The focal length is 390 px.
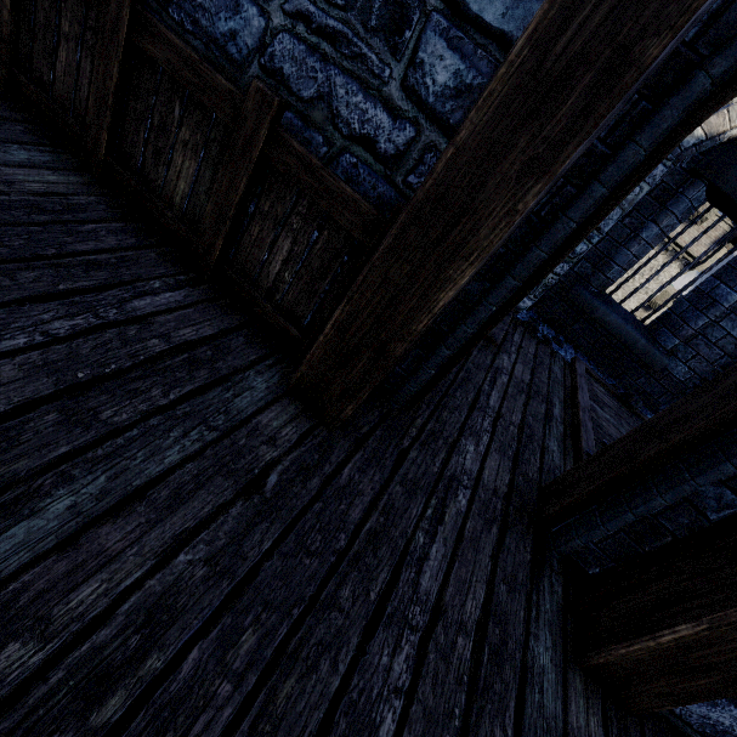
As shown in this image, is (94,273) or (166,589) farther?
(94,273)

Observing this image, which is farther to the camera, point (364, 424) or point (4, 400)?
point (364, 424)

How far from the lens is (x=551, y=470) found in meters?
3.29

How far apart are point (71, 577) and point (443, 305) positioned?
62.6 inches

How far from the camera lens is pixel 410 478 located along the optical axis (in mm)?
2273

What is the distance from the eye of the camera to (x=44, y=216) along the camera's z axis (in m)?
2.08

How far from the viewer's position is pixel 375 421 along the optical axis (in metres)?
2.45

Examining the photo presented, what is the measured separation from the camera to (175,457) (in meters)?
1.60

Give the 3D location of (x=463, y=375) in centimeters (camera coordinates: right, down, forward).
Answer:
(88, 7, 358)

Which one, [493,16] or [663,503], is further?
[663,503]

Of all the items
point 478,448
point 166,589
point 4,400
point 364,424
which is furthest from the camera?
point 478,448

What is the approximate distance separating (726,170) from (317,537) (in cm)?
687

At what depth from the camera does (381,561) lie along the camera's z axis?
180 centimetres

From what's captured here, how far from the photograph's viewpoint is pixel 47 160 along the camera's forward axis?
7.87 feet

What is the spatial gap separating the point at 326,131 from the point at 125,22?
1281 mm

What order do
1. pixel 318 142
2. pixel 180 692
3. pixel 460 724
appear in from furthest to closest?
1. pixel 318 142
2. pixel 460 724
3. pixel 180 692

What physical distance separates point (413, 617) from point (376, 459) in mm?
784

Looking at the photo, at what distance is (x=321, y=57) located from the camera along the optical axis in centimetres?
176

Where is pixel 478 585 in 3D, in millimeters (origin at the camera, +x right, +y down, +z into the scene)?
(575, 1124, 2016)

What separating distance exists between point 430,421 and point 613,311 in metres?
5.05

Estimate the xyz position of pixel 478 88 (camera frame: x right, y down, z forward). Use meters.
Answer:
(0.45, -1.12, 1.54)

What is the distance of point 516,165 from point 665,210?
579 cm

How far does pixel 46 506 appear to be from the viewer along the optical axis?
4.13 feet
